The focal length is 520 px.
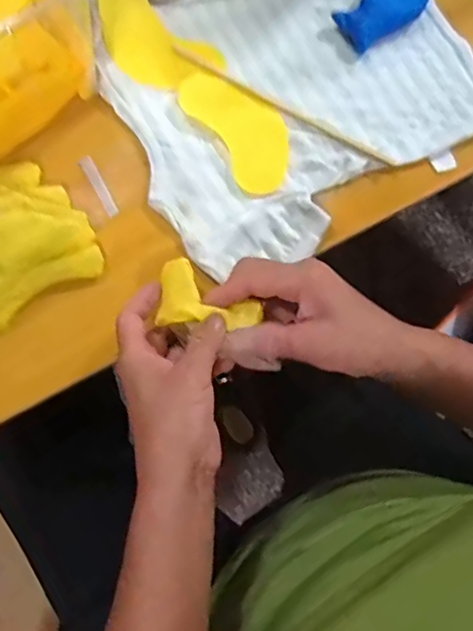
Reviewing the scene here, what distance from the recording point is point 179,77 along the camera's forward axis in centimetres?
46.0

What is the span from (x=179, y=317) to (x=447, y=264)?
74.8cm

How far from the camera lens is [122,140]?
0.455 metres

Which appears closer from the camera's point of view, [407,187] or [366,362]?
[366,362]

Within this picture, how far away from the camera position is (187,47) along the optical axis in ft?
1.520

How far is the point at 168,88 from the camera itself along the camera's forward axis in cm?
45.7

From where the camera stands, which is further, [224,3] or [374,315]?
[224,3]

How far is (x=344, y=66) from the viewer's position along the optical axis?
474mm

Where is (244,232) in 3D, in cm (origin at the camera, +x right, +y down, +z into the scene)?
(0.7, -7.1, 43.9)

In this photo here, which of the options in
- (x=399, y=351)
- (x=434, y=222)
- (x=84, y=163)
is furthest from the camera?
(x=434, y=222)

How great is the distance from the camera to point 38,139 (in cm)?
45.1

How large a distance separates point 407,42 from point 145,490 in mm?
453

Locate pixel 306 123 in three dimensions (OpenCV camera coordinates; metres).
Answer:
(0.062, -0.172, 0.459)

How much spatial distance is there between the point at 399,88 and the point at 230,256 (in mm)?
225

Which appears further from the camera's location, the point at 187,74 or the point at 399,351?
the point at 187,74

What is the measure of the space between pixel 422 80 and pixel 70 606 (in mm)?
576

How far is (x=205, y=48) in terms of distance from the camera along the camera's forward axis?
472mm

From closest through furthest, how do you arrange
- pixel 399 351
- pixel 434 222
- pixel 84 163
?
pixel 399 351 → pixel 84 163 → pixel 434 222

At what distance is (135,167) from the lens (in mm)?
449

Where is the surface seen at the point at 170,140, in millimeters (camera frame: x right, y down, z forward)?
(-59, -155, 451)

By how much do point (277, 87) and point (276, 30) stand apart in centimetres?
6.0

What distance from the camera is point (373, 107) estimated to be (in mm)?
466

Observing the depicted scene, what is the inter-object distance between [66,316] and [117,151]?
0.502 ft
